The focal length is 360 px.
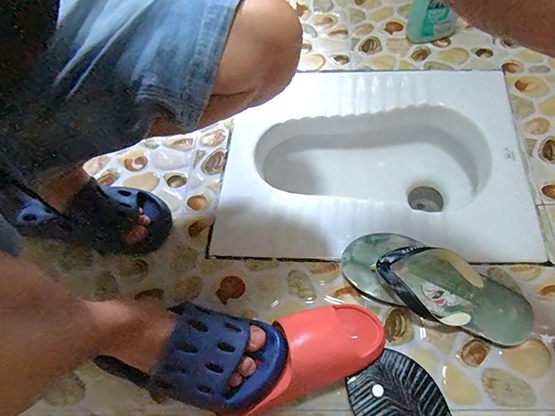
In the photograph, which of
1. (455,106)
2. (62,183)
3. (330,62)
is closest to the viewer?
(62,183)

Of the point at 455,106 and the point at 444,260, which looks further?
the point at 455,106

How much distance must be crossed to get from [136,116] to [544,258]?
0.597 meters

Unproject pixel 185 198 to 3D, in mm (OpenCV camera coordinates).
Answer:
(-158, -14, 658)

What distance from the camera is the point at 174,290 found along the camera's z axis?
56.6cm

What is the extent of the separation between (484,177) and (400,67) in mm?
297

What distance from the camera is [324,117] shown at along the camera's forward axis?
702 mm

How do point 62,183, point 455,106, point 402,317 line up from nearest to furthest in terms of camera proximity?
point 402,317 < point 62,183 < point 455,106

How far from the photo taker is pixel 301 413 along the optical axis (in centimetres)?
45.5

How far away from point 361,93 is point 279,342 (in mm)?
507

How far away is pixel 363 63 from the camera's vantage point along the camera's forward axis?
76.5cm

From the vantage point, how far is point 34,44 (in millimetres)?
428

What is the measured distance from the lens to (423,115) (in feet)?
2.204

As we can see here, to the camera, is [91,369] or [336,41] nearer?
[91,369]

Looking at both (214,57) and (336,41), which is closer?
(214,57)

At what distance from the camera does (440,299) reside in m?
0.477

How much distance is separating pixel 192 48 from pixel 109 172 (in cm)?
37.1

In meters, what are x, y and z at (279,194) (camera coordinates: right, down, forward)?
(0.005, -0.023, 0.631)

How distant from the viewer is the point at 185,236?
0.613 m

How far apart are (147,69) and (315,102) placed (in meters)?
0.379

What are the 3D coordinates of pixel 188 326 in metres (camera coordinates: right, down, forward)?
(-0.110, 0.149, 0.460)

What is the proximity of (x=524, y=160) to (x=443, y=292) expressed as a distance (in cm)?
29.6

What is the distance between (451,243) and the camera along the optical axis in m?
0.536
